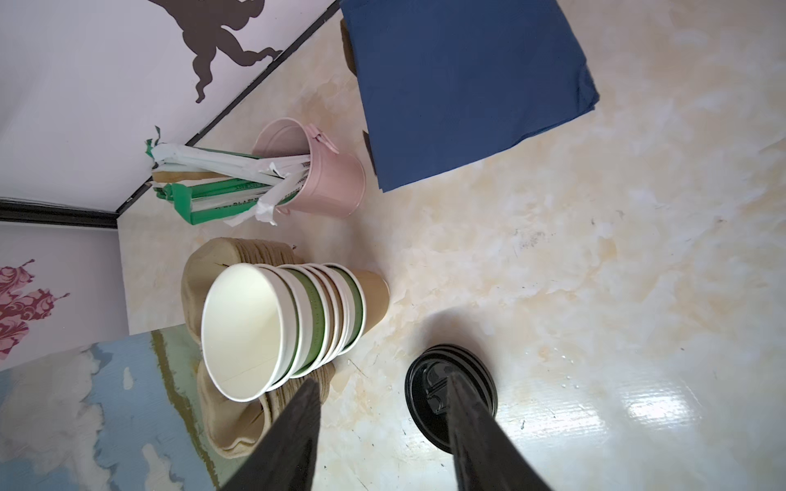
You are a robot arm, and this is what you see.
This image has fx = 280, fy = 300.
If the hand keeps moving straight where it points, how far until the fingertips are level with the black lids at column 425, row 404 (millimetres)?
around 132 millimetres
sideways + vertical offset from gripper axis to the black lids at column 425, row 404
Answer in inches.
1.8 inches to the right, 8.0 inches down
